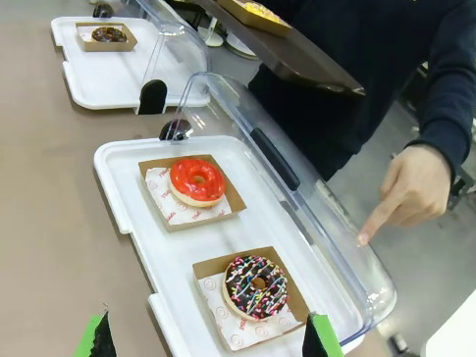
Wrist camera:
Suppose someone pokes the cardboard box at column 85, row 29 so it slides left in the picture; does it go away from the centre or toward the centre of the frame? Format: JSON
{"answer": "away from the centre"}
Placing a thin print of this photo face up on a lightbox and looking down, which side would the cardboard box at column 85, row 29 appear on: left or right? Format: JSON
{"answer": "left"}
